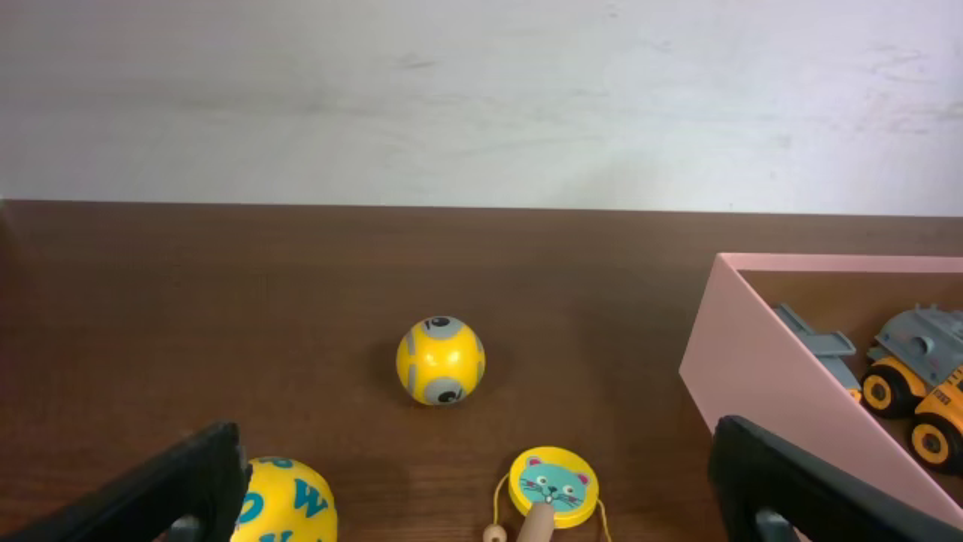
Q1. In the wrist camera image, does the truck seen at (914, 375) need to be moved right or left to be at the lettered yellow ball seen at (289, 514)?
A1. left

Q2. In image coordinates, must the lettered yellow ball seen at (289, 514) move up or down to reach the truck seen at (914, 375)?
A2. up

